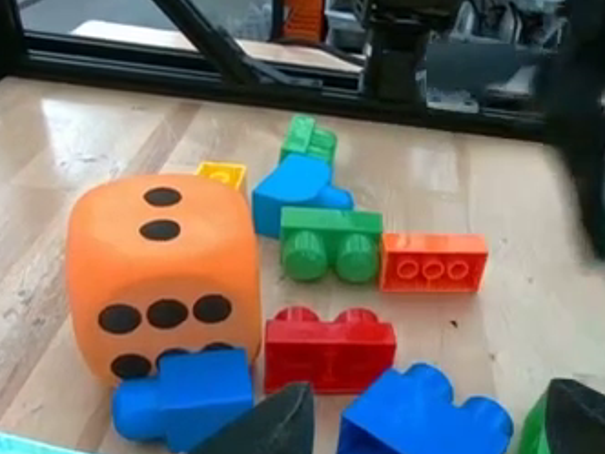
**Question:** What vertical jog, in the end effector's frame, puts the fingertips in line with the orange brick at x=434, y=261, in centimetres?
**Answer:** 4.8cm down

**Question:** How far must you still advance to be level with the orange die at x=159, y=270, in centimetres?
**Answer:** about 13.4cm

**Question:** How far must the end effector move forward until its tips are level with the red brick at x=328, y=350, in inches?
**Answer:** about 6.4in

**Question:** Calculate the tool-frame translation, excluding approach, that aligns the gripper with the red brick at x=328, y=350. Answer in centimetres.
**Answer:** 3.1cm to the left, then 6.7cm down

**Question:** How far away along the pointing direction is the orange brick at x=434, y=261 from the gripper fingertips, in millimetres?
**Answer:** about 247mm

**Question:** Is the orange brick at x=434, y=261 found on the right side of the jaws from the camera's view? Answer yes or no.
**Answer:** yes

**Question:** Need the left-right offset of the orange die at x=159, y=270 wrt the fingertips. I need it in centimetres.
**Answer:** 9.7cm to the left

